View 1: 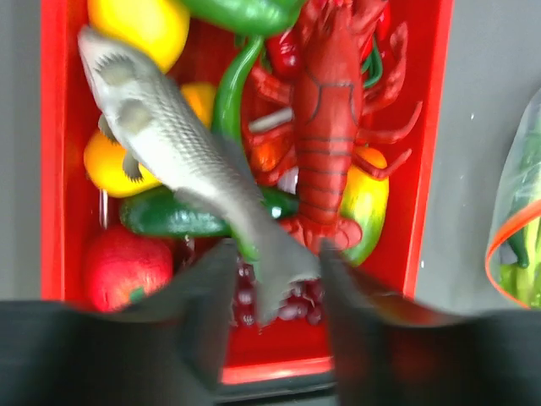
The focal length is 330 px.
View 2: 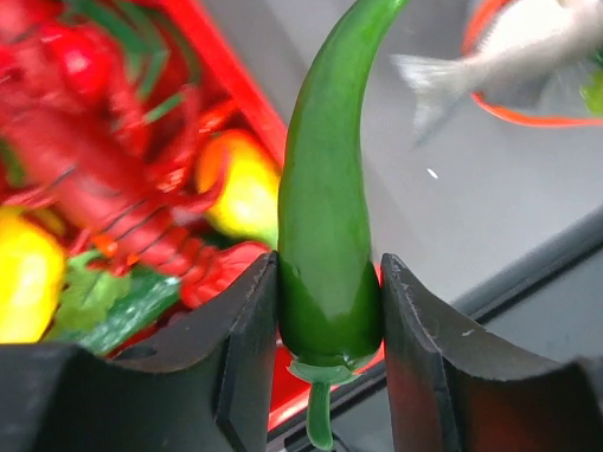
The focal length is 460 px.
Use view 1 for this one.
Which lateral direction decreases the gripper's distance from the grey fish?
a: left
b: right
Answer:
a
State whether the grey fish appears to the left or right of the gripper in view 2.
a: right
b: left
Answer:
a
